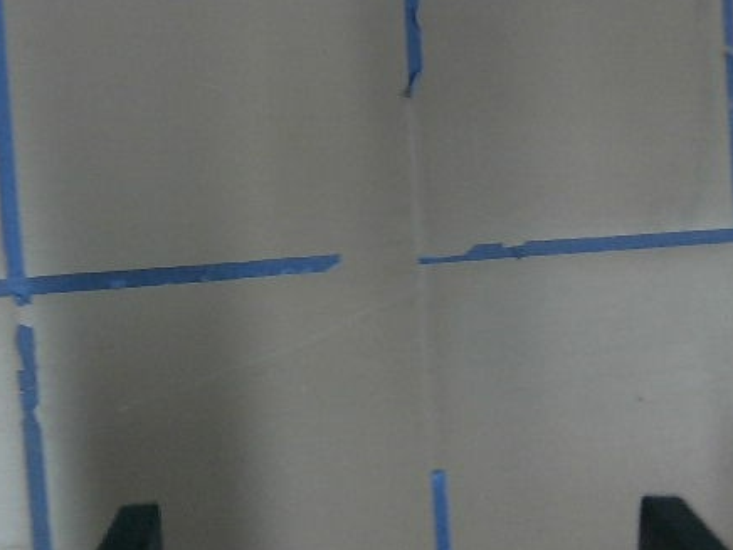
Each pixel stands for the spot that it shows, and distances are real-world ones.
Find the distance between pixel (444, 160) and pixel (542, 19). Tell me briefly.
They're about 11.9 centimeters apart.
Find the distance between pixel (479, 36) and pixel (516, 323). Tell me briefly.
They're about 19.1 centimeters apart.
Find the distance between pixel (333, 49) and pixel (421, 471). Tell me briefly.
They're about 27.4 centimeters apart.
Estimate the distance between the camera and pixel (516, 323). Tell me briefly.
52.6 centimeters.
distance camera pixel (542, 19)
Tell me briefly.
Depth: 51.8 centimeters.
In this picture, how far from the camera is pixel (333, 49)? Tell me briefly.
That's 47.6 centimeters.
Compute the depth of pixel (421, 471) in camera coordinates. Tell me briefly.
Its depth is about 51.1 centimeters.
